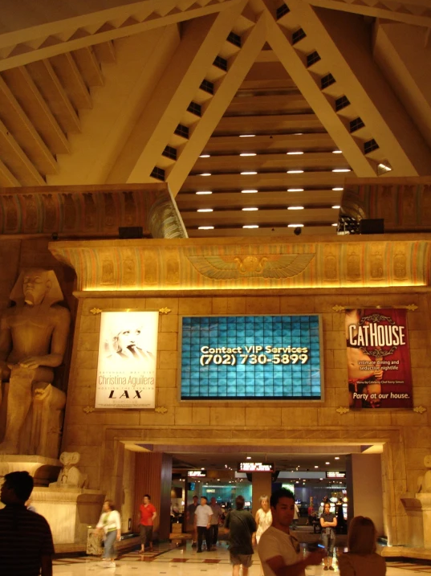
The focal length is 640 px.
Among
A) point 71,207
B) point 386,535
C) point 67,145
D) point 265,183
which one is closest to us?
point 386,535

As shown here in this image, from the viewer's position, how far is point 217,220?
3008 cm

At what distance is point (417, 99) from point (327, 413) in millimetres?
10329

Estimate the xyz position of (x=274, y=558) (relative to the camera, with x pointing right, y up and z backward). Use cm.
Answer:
(29, -135, -316)

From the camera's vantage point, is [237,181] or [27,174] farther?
[237,181]

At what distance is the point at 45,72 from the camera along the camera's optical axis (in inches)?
608

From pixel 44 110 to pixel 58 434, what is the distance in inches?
330

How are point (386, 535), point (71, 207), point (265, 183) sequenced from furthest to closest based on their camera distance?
point (265, 183) > point (71, 207) > point (386, 535)

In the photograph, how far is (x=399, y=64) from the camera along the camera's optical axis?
1799 cm

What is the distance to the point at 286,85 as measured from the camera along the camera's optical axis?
28.2 m

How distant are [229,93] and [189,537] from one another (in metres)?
13.9

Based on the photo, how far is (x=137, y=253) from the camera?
42.0 ft

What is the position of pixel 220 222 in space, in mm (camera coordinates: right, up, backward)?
(228, 3074, -30082)

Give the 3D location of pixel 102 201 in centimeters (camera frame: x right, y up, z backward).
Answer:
(-254, 194, -1428)

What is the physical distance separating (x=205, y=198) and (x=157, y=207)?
15995 millimetres

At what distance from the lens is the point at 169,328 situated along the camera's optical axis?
1252 centimetres

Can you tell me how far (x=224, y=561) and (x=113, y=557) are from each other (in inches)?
84.2

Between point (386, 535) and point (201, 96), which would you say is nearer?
point (386, 535)

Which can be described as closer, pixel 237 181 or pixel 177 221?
pixel 177 221

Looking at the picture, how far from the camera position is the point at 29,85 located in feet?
48.9

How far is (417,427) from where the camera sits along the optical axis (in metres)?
11.5

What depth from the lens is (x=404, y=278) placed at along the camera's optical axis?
41.1 feet

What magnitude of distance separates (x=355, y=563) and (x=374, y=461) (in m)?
11.7
